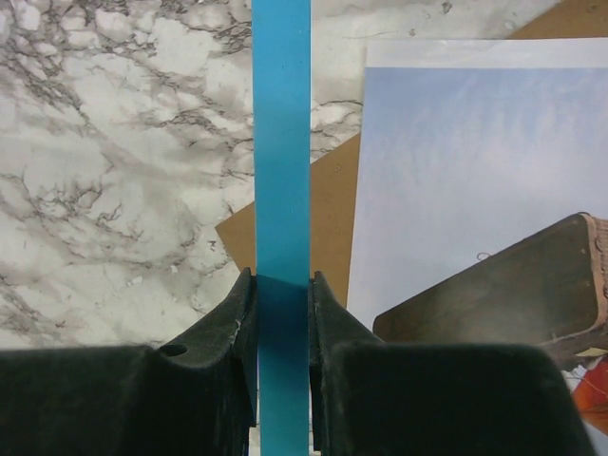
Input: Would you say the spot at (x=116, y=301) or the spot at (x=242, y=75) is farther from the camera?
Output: the spot at (x=116, y=301)
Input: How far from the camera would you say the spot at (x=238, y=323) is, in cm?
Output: approximately 9.0 cm
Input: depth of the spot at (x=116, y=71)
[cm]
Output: approximately 31.7 cm
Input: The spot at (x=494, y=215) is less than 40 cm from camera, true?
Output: yes
